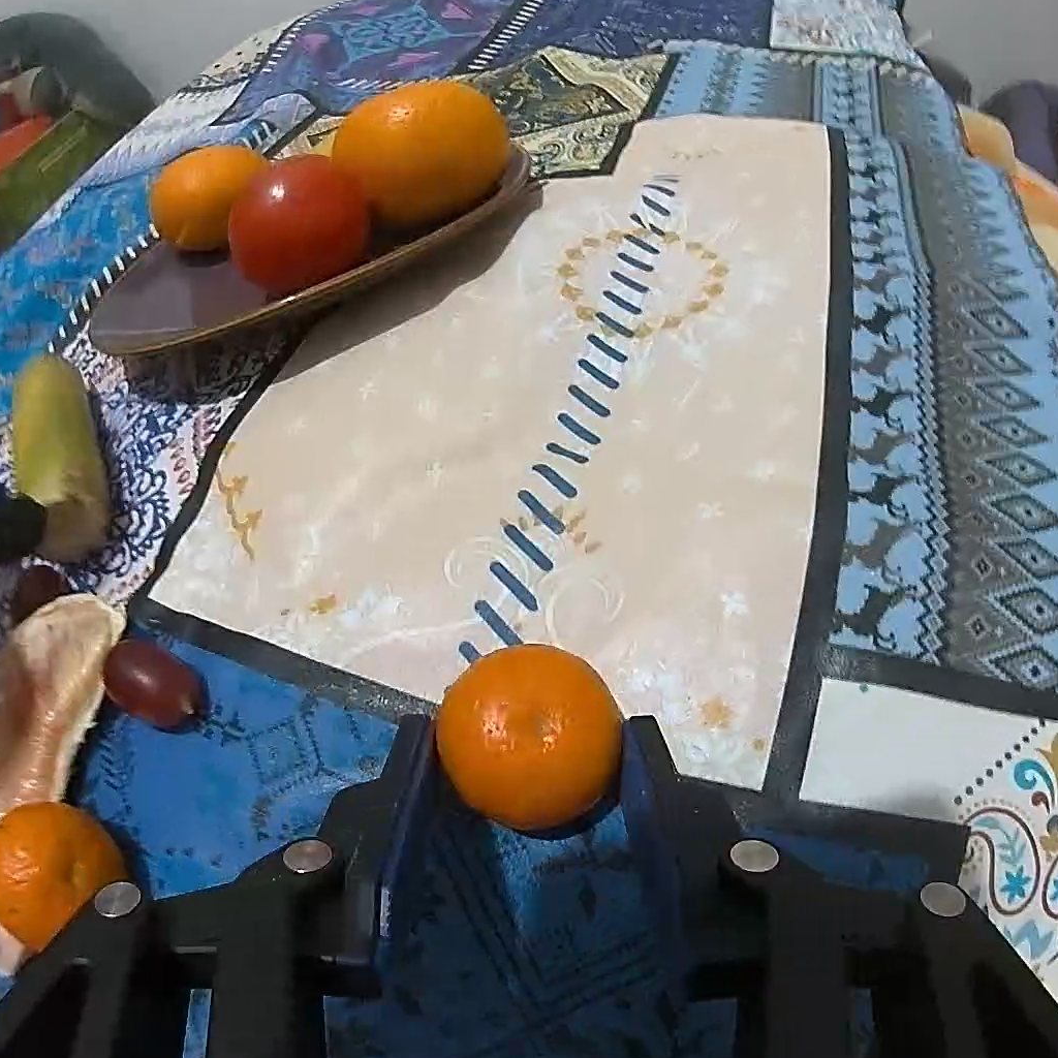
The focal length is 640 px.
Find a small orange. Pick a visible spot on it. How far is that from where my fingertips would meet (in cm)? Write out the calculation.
Where the fingertips would meet: pixel (528, 758), depth: about 12.9 cm
Small orange: pixel (529, 736), depth: about 10.5 cm
Forward = object depth - fingertip depth = 10.5 - 12.9 = -2.4 cm
Right of the fingertips: about 0.0 cm
Down from the fingertips: about -1.1 cm
Straight-line distance = sqrt(forward^2 + right^2 + down^2) = sqrt((-2.4)^2 + 0.0^2 + (-1.1)^2) = 2.6 cm
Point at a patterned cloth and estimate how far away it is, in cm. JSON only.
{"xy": [594, 436], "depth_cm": 15.8}
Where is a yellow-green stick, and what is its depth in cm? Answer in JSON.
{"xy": [62, 457], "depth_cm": 16.2}
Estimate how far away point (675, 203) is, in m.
0.195
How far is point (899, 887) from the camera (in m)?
0.097
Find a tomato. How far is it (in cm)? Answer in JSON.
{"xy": [300, 224], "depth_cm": 16.6}
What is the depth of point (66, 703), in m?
0.130
